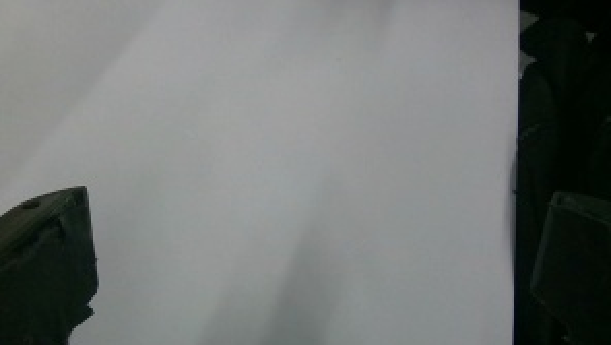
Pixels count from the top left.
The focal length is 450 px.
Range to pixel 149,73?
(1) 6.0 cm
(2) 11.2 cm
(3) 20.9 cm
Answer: 3
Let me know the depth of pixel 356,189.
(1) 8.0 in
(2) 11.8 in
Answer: 1
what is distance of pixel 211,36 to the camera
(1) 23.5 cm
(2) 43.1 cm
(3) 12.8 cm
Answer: 1
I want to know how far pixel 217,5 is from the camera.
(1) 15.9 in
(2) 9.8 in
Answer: 2
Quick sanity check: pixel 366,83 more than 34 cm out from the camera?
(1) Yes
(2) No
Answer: 2
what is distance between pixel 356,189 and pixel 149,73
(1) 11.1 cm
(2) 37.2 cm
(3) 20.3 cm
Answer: 1
